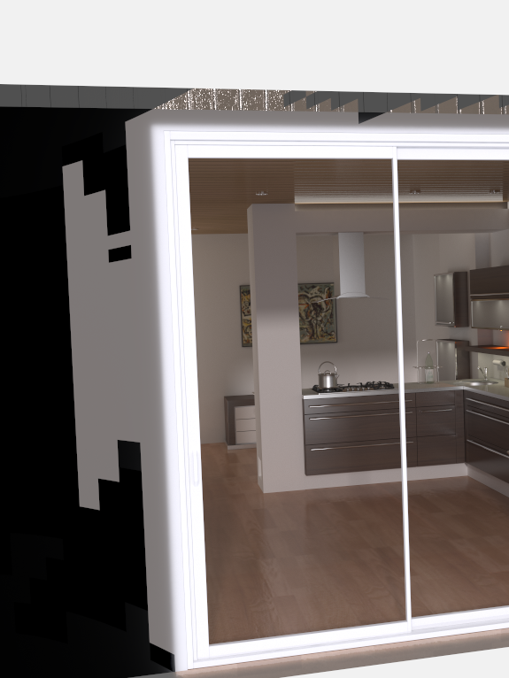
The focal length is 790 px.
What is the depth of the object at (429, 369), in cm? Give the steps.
Opposite edges: (428, 351), (428, 382)
Physical size ≈ 32.1 cm
Size in the image = 382 − 351 = 31 px
Depth = focal length × physical size / size in the image = 790 × 32.1 / 31 = 818.0 cm
